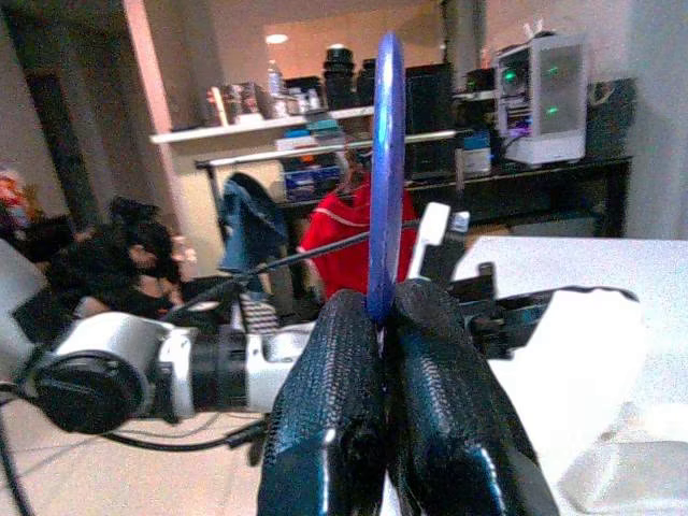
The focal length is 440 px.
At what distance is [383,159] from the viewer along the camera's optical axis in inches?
2.77

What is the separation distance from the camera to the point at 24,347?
0.878ft

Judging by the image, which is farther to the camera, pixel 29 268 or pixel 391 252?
pixel 29 268

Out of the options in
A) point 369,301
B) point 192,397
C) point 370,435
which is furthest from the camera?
point 192,397

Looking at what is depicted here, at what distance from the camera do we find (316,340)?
2.83 inches

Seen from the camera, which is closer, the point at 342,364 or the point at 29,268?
the point at 342,364

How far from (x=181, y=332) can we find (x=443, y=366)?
28.3cm

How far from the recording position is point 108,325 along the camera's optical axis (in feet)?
0.946

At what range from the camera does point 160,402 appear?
29.2cm

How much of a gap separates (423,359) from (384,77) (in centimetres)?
4.7

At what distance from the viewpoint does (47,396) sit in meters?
0.266

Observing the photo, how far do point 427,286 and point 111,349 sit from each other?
0.823 feet

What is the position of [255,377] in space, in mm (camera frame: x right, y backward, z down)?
(-60, -295, 84)

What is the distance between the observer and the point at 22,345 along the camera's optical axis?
0.876 feet

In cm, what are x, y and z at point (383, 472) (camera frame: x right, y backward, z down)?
(0.6, -6.0, 3.0)

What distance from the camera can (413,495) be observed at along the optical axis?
0.060 m

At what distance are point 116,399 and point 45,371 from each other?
0.145ft

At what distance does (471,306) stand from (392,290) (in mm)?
186

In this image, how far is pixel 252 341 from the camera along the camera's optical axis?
0.306 meters

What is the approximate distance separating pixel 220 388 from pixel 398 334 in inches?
9.85

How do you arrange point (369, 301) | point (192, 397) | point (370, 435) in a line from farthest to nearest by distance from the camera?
point (192, 397), point (369, 301), point (370, 435)

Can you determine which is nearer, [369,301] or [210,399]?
[369,301]

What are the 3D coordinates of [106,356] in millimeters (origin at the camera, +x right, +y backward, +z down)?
(-147, -269, 64)
